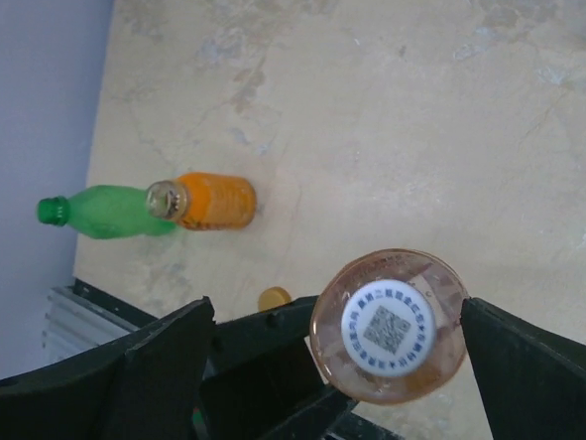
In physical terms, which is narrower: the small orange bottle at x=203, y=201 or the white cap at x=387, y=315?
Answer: white cap
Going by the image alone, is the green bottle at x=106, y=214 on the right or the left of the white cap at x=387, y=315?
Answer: left
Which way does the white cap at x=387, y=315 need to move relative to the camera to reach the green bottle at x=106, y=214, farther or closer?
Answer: farther
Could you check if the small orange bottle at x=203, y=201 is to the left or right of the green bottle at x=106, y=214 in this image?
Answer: right
